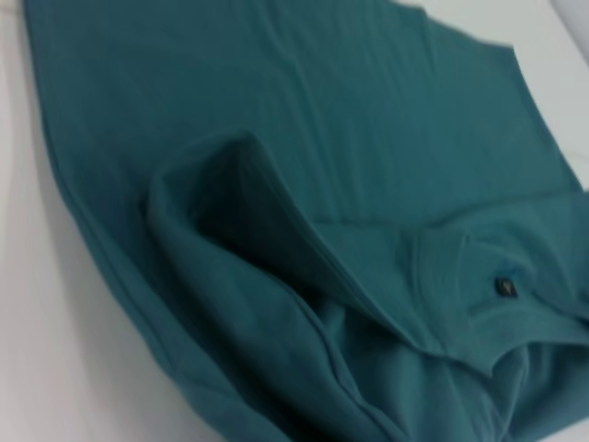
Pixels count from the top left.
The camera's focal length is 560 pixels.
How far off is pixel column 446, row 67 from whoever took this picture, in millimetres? approximately 518mm
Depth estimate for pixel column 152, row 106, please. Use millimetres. approximately 295mm
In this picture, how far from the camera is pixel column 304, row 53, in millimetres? approximately 399mm
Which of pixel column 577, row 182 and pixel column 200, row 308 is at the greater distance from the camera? pixel column 577, row 182
